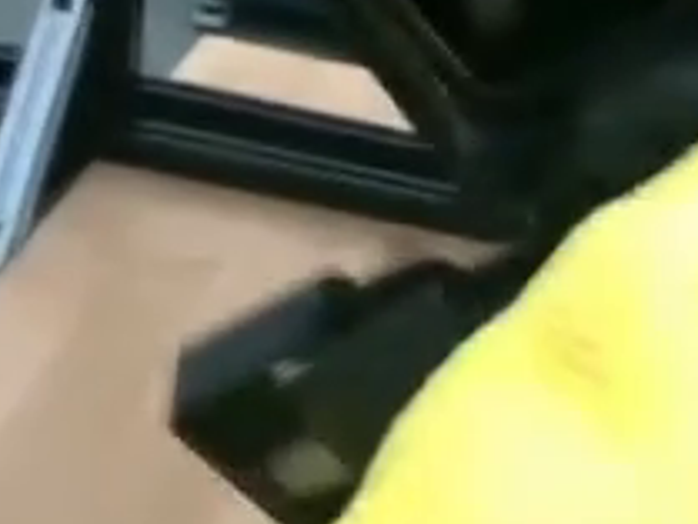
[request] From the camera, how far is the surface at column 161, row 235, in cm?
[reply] ~56.6 cm
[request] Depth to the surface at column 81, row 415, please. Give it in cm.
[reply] ~45.7 cm
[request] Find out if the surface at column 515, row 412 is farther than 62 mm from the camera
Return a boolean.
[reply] true
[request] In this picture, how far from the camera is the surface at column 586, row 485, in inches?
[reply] ~2.9 in
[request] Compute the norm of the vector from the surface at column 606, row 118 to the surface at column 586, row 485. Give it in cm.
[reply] ~10.2 cm
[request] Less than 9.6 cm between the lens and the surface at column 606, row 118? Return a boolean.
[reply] false
